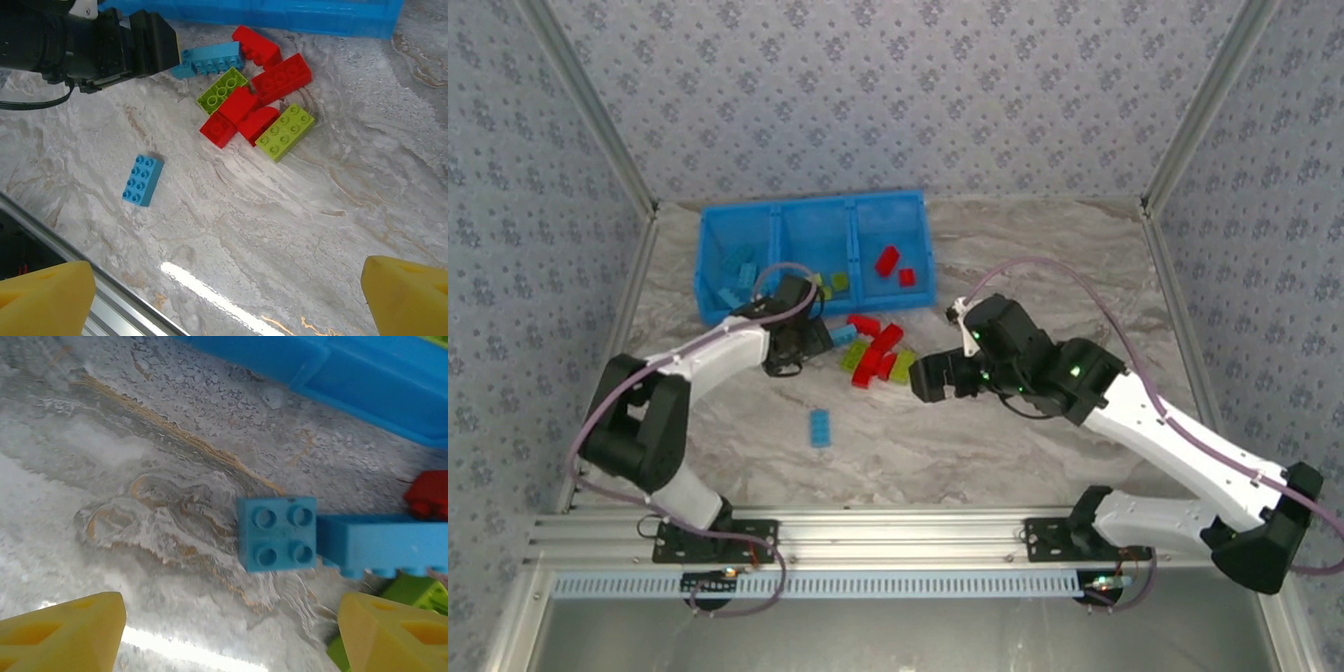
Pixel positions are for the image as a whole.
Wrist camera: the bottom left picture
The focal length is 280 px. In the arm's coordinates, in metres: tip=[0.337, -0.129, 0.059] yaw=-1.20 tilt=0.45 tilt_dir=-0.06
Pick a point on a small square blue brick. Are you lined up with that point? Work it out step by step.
Small square blue brick: pixel (277, 533)
Where the gripper would land: (214, 572)
Error right in the picture ≈ 0.023 m
Error up in the picture ≈ 0.021 m
Picture right, in the arm's axes = (cos(yaw), sin(yaw)) = (cos(-1.20), sin(-1.20)) = (0.362, -0.932)
Picture up, in the arm's axes = (-sin(yaw), cos(yaw)) = (0.932, 0.362)
Move = error right × picture right + error up × picture up = 0.023 × (0.362, -0.932) + 0.021 × (0.932, 0.362) = (0.028, -0.014) m
Target = tip + move = (0.337, -0.129) + (0.028, -0.014) = (0.365, -0.143) m
Length of the move = √(0.028² + (-0.014)²) = 0.031 m
Lined up (within 0.02 m)? 0.031 ≥ 0.02, so no
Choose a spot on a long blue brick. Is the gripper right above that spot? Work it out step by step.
Long blue brick: pixel (382, 544)
Where the gripper would land: (214, 572)
Error right in the picture ≈ 0.065 m
Error up in the picture ≈ 0.018 m
Picture right, in the arm's axes = (cos(yaw), sin(yaw)) = (cos(-1.20), sin(-1.20)) = (0.362, -0.932)
Picture up, in the arm's axes = (-sin(yaw), cos(yaw)) = (0.932, 0.362)
Move = error right × picture right + error up × picture up = 0.065 × (0.362, -0.932) + 0.018 × (0.932, 0.362) = (0.040, -0.054) m
Target = tip + move = (0.337, -0.129) + (0.040, -0.054) = (0.377, -0.183) m
Length of the move = √(0.040² + (-0.054)²) = 0.067 m
Lined up (within 0.02 m)? 0.067 ≥ 0.02, so no
